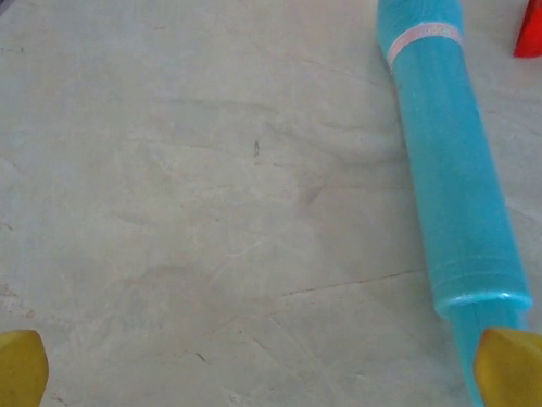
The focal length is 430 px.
Q: If I'm looking through this camera, how far away is point column 72, row 301, in inches? Return JSON.
A: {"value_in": 7.1}
Q: Give me the range from the camera to the turquoise pen-like cylinder near column 452, row 180. Answer in inches. Return JSON.
A: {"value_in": 6.7}
Q: how far away is point column 231, row 270 from the turquoise pen-like cylinder near column 452, row 180
Answer in inches. Return JSON.
A: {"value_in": 3.8}
Q: What depth does the camera see point column 316, row 185 at, in inches? Return JSON.
A: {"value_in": 8.2}
Q: Report the depth difference of point column 70, row 25 with respect to point column 146, row 148. Answer in inches. Return JSON.
A: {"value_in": 3.0}
Q: Distance of point column 36, row 371 from the lens, in inches? Return JSON.
A: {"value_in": 3.5}
